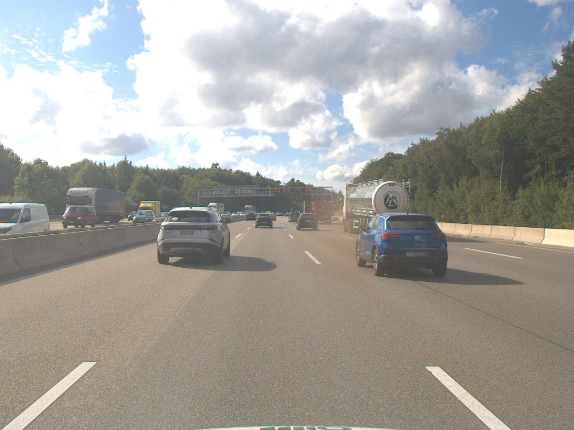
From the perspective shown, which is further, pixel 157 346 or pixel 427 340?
pixel 427 340

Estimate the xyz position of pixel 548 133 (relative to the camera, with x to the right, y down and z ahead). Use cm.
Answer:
(3033, -898, 6770)

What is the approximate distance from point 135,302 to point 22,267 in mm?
6019

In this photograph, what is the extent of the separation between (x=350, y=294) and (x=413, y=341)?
13.7ft

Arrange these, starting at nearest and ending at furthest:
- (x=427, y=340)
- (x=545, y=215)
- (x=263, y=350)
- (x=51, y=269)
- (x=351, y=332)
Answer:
(x=263, y=350) → (x=427, y=340) → (x=351, y=332) → (x=51, y=269) → (x=545, y=215)

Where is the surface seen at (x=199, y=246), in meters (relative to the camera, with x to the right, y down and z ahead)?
(-2.28, 0.78, 15.00)

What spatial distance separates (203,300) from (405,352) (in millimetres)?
4600

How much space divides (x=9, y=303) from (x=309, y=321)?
16.7 ft

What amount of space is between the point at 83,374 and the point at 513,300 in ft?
26.0

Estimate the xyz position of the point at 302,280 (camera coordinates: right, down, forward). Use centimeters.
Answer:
(35, 144, 1339)

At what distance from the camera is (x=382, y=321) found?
831 cm

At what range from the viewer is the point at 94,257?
19329 mm

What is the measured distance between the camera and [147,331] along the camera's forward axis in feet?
24.5

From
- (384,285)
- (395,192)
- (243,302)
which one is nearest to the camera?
(243,302)

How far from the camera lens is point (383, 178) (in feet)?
116

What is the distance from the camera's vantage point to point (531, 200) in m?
65.8

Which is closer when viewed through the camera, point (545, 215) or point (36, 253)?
point (36, 253)

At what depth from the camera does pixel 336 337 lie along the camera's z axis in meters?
7.29

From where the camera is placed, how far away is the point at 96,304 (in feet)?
31.5

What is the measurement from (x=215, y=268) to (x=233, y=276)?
1.91 metres

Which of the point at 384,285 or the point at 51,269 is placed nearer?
the point at 384,285

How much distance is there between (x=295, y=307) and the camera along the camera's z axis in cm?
955

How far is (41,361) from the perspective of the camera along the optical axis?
5.91 m
